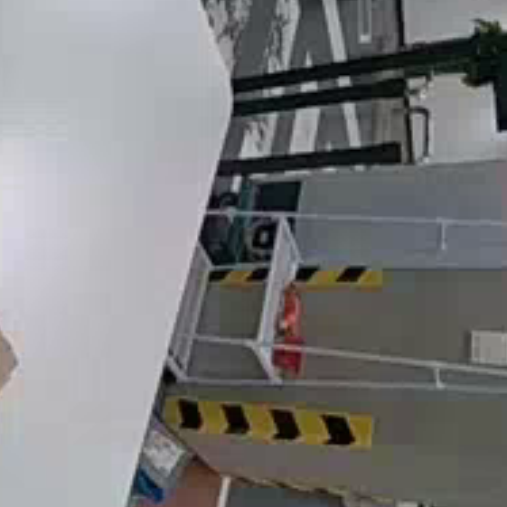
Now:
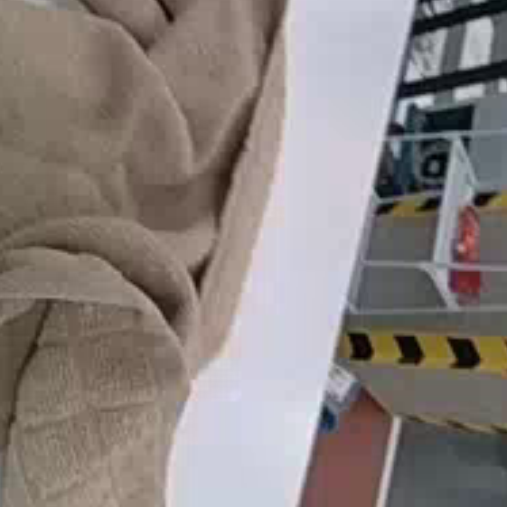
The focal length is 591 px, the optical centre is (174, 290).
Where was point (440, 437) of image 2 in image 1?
[268, 489]
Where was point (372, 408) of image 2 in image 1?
[203, 470]
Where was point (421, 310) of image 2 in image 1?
[247, 381]
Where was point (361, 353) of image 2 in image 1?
[191, 423]
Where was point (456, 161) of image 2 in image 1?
[282, 241]
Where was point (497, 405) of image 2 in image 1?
[317, 471]
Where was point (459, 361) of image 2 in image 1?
[280, 433]
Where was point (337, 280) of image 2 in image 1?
[114, 491]
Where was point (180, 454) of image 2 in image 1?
out of view
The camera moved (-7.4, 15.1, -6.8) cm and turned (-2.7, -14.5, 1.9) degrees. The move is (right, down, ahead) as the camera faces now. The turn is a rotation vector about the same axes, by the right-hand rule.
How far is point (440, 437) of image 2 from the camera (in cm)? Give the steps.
Same point in image 1: (268, 489)
Lens distortion: small
Corrected for the turn = (268, 489) rotated by (2.7, 14.5, -1.9) degrees = (435, 466)
Disparity in y = 466 - 437 = 29 px
Pixels from centre = 466 - 290 = 176 px
Depth = (focal length · move down - pixels from centre · move ahead) / disparity = (591 · 15.1 - 176 · (-6.8)) / 29 = (8924.1 - (-1196.8)) / 29 = 10120.9 / 29 = 349.0 cm
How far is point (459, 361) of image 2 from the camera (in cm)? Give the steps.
Same point in image 1: (280, 433)
Lens distortion: small
Corrected for the turn = (280, 433) rotated by (2.7, 14.5, -1.9) degrees = (448, 408)
Disparity in y = 408 - 361 = 47 px
Pixels from centre = 408 - 290 = 118 px
Depth = (focal length · move down - pixels from centre · move ahead) / disparity = (591 · 15.1 - 118 · (-6.8)) / 47 = (8924.1 - (-802.4)) / 47 = 9726.5 / 47 = 206.9 cm
